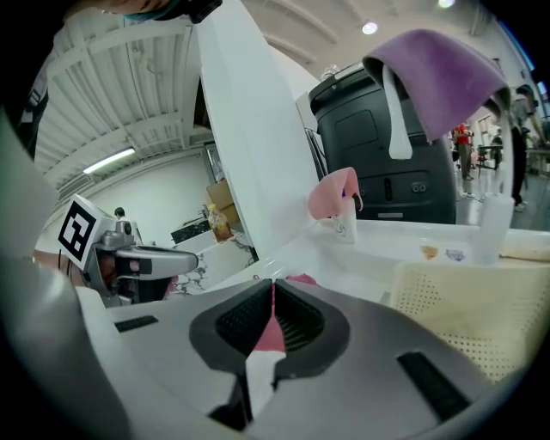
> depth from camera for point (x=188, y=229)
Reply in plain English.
Depth: 119.0 cm.
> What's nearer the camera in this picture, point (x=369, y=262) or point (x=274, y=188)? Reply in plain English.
Going with point (x=369, y=262).
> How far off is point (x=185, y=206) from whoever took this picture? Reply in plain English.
Its depth is about 294.5 cm.
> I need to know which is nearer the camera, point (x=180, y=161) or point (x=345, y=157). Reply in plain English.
That's point (x=345, y=157).
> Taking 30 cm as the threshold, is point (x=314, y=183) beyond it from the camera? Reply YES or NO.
YES
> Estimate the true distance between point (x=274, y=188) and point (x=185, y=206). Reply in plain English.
Close to 350.7 cm.
